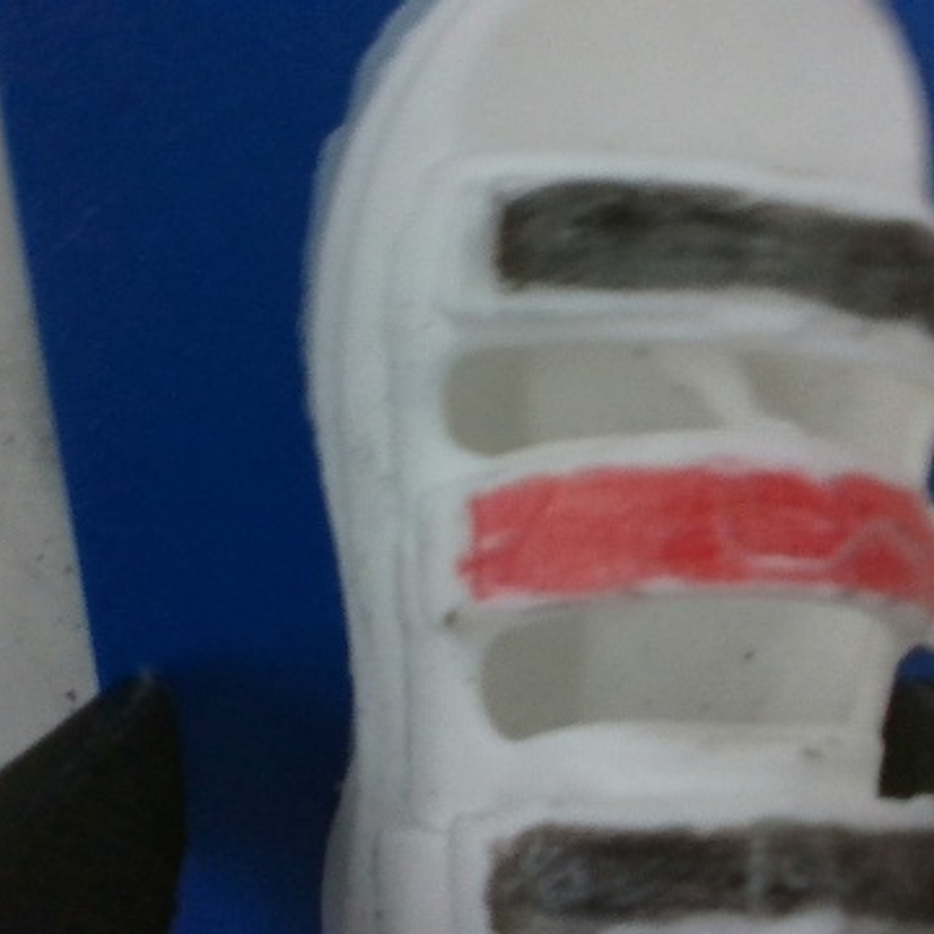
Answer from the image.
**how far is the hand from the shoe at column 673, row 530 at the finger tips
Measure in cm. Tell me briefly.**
Around 4.0cm to the shoe at column 673, row 530.

